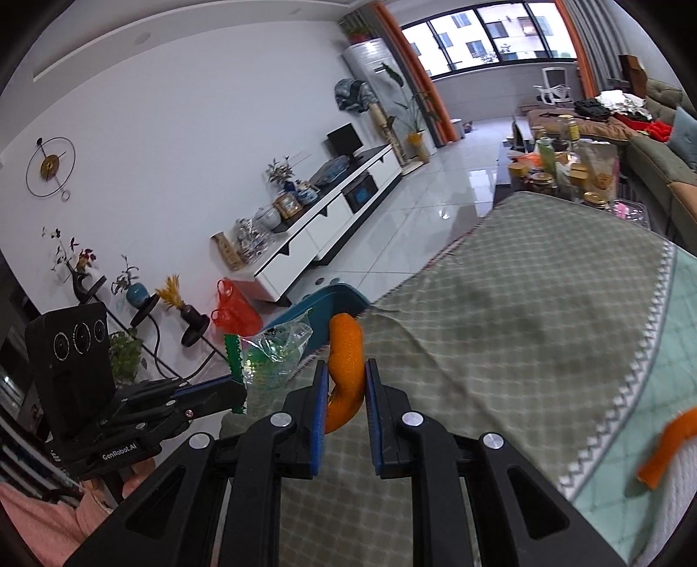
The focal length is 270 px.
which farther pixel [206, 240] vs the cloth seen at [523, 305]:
Pixel [206, 240]
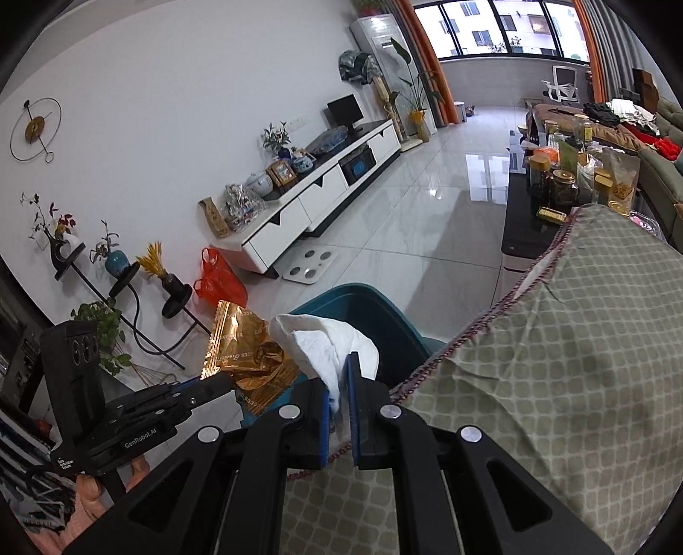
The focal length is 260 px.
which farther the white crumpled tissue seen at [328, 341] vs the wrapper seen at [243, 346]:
The wrapper
